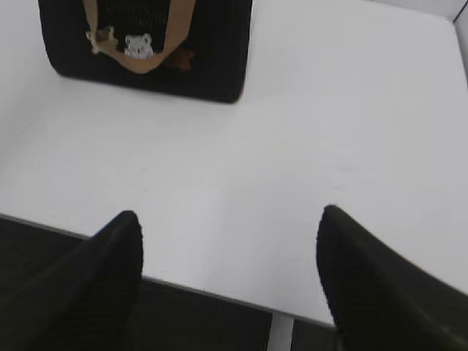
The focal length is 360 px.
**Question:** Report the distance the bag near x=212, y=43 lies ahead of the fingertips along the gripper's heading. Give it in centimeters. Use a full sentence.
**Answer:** Along the tool axis, the bag near x=212, y=43 sits beyond the tool tip by 31.4 centimeters.

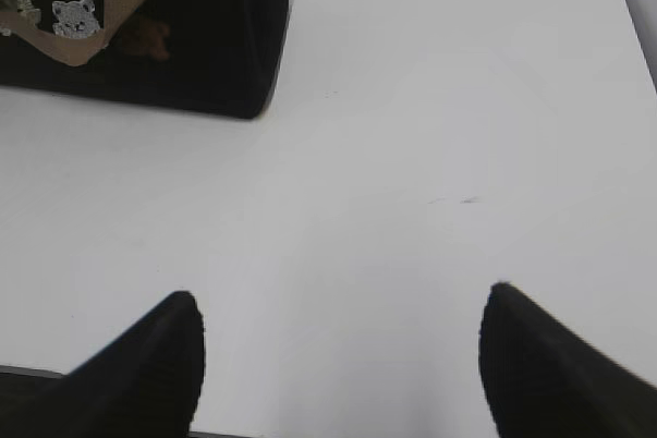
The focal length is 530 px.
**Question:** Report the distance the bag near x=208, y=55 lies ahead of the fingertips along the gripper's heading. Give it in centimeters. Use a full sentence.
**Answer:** Along the tool axis, the bag near x=208, y=55 sits beyond the tool tip by 28.0 centimeters.

